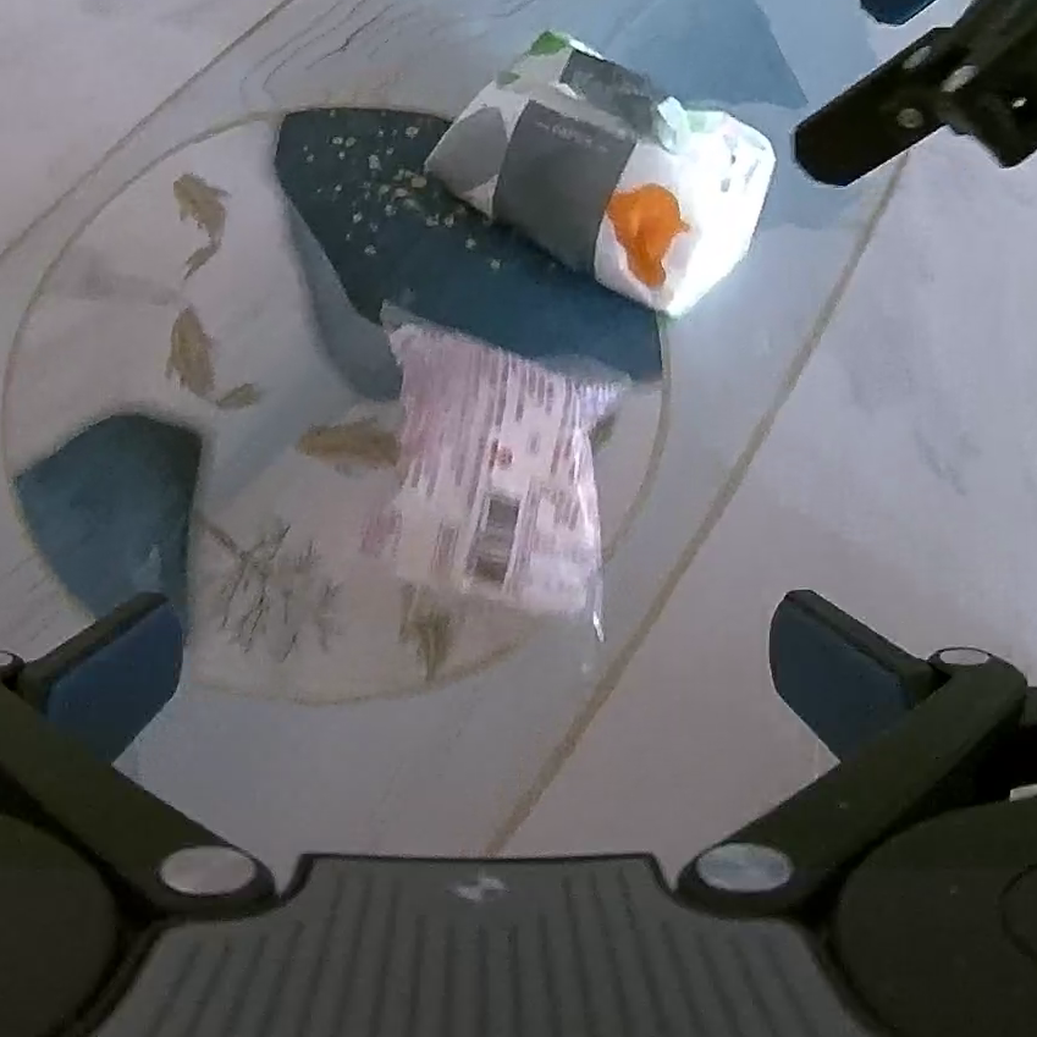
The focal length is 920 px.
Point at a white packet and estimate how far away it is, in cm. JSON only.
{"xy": [489, 514], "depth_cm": 26.4}
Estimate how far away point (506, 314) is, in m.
0.333
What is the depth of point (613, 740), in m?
0.263
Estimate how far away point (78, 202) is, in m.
0.350
